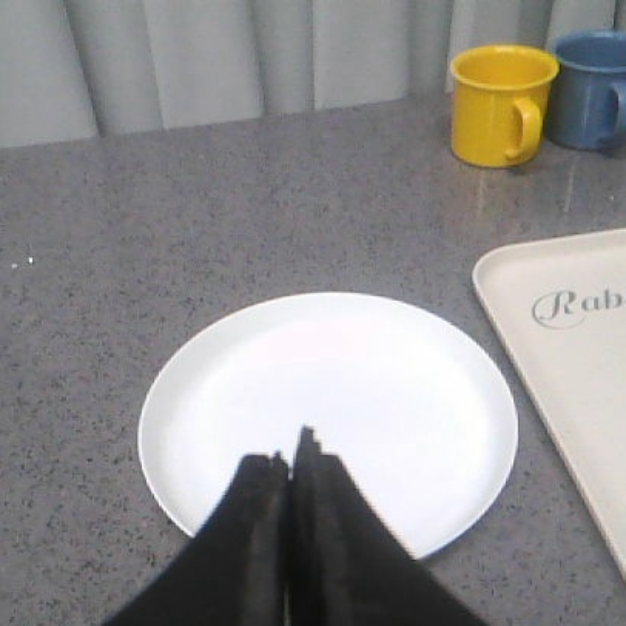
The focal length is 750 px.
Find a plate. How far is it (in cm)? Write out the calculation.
Location: (401, 397)
Opposite edges: (146, 402), (517, 437)
Apparent size = sqrt((517 - 146)^2 + (437 - 402)^2) = 373 px
Actual size ≈ 18.6 cm
Distance = focal length * actual size / apparent size = 750 * 18.6 / 373 = 37.4 cm
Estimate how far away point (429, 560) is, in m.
0.333
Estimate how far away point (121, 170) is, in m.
0.618
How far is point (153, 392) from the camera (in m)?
0.395
